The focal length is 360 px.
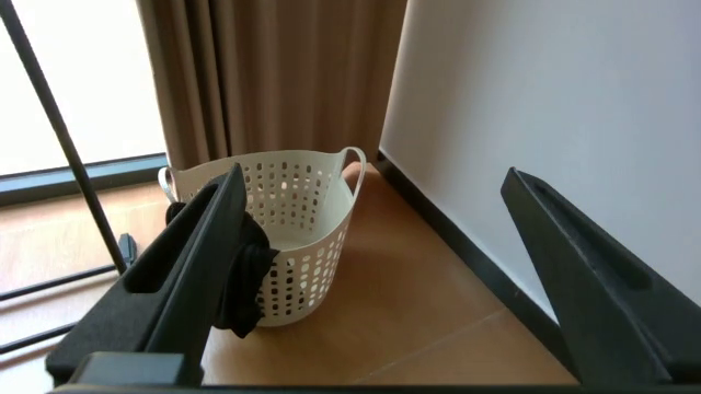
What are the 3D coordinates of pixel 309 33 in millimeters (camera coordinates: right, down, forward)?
(-124, -501, 1088)

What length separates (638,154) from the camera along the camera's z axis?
707 millimetres

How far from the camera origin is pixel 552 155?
0.862m

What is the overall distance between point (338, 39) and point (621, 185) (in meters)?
0.891

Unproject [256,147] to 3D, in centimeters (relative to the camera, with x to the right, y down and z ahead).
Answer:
(-30.7, -16.3, 117.6)

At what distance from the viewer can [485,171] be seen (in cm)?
104.9

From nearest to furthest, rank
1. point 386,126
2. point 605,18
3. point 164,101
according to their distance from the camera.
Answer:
point 605,18
point 164,101
point 386,126

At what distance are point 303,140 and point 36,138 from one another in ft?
2.846

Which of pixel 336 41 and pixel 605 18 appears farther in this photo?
pixel 336 41

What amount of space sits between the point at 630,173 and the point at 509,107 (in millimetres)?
324

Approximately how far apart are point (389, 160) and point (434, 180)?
0.262 meters

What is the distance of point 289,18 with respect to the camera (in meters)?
1.036

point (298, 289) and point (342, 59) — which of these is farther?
point (342, 59)

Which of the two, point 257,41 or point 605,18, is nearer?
point 605,18

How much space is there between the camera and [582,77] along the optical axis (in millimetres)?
770

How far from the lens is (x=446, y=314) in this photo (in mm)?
977

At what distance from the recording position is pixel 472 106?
3.428ft

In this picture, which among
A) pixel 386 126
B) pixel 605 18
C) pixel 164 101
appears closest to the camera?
pixel 605 18

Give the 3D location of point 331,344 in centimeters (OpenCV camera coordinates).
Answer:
(-4.5, 36.6, 87.5)

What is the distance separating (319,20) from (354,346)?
3.124ft

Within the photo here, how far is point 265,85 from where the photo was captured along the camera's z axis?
1.074 metres

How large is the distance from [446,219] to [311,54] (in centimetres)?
70.1

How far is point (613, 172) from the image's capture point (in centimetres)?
75.0
